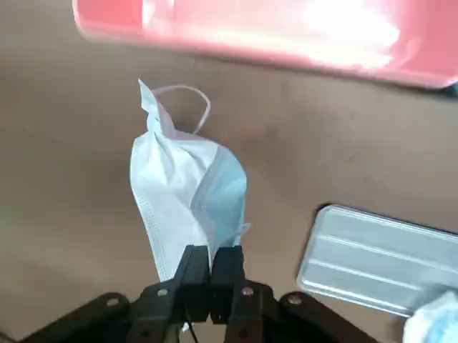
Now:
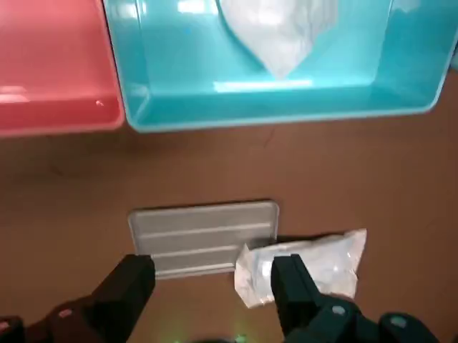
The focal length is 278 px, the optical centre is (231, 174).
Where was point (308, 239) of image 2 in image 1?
out of view
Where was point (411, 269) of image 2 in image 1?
out of view
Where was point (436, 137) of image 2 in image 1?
out of view
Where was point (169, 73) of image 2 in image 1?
out of view
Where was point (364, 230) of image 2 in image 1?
out of view
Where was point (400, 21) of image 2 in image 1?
out of view
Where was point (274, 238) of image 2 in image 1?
out of view
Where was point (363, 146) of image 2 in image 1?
out of view
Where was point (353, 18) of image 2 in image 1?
out of view
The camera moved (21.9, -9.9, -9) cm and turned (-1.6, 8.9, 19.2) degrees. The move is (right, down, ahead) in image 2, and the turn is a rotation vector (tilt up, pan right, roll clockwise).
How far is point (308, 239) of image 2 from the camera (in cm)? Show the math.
Match in image 1: out of view, so can't triangulate
Estimated depth ≈ 48.3 cm
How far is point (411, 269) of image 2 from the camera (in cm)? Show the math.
Match in image 1: out of view, so can't triangulate
Estimated depth ≈ 53.4 cm
